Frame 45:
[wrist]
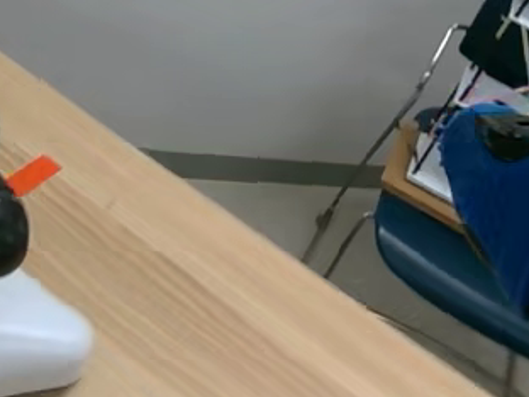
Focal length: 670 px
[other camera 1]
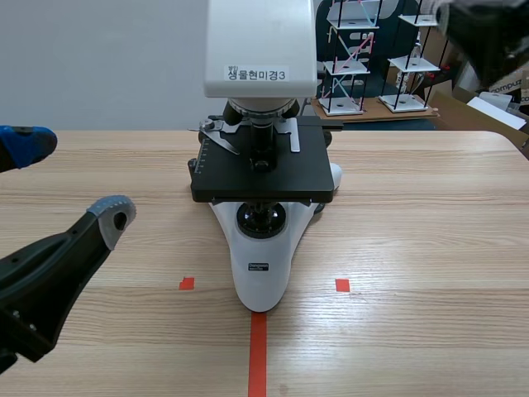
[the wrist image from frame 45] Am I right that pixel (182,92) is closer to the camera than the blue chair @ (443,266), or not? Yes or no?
no
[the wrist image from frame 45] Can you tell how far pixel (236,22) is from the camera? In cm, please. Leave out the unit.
129
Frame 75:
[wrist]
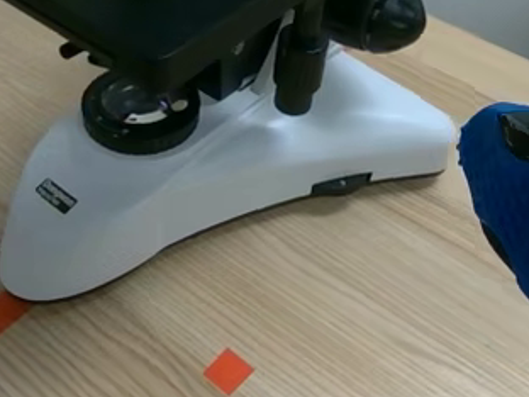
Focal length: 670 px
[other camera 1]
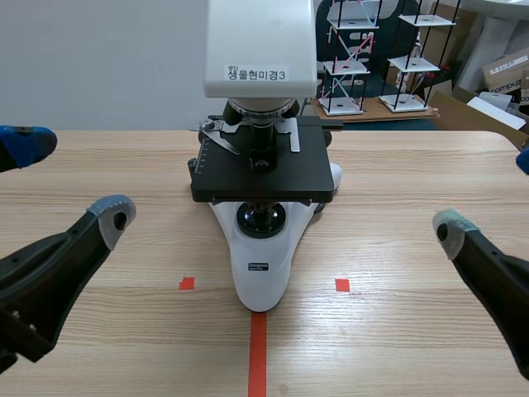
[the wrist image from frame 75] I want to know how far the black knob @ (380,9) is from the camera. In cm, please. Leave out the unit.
33
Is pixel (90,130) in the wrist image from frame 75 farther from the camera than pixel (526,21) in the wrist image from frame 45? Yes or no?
no
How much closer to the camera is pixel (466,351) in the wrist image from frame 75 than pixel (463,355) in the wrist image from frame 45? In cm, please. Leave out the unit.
114
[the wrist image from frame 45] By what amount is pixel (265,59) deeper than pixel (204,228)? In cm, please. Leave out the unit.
85
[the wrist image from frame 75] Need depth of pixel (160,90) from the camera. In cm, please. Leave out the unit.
24
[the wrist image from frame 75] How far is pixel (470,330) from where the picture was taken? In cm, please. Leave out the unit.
40
